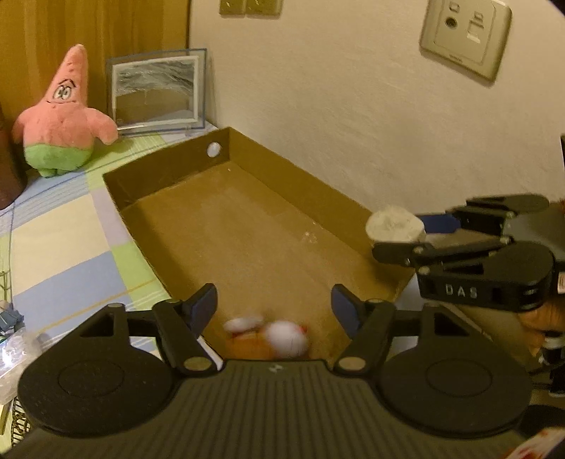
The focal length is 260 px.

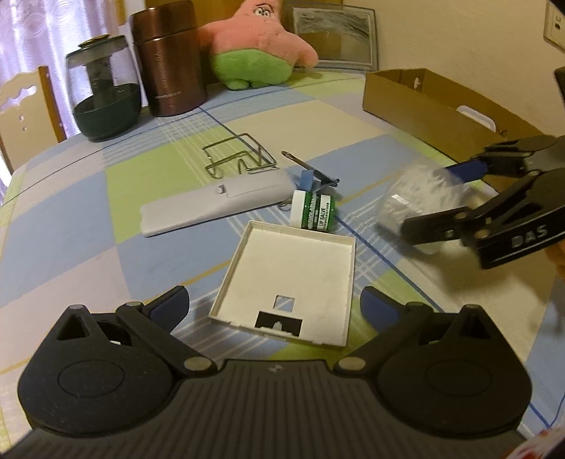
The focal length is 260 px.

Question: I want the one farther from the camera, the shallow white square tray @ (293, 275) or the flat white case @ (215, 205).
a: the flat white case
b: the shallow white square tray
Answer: a

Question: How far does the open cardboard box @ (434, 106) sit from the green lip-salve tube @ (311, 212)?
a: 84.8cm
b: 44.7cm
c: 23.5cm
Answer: c

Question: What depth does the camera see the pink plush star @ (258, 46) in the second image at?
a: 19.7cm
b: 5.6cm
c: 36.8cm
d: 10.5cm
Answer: c

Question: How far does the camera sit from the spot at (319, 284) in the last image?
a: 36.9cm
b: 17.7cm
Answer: b

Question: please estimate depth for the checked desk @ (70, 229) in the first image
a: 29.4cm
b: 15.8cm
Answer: a

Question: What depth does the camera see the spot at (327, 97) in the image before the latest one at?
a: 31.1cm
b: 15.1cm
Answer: a

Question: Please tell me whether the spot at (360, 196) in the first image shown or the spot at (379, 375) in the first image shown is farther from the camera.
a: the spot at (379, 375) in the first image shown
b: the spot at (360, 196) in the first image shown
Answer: b

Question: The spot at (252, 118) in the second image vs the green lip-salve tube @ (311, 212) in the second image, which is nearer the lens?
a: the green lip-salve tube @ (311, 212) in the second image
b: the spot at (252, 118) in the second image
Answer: a

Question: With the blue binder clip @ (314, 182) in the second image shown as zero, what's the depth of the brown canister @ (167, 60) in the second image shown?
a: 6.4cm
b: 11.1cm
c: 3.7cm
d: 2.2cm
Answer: b

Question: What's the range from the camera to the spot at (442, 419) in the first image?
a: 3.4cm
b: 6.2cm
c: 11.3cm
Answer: a

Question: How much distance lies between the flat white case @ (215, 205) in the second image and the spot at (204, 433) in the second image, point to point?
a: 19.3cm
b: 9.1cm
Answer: a

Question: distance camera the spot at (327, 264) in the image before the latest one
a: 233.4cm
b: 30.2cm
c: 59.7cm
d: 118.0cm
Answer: b

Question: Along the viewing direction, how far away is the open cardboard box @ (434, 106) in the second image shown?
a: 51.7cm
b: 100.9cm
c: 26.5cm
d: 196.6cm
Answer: c

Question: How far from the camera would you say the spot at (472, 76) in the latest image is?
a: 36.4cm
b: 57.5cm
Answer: a

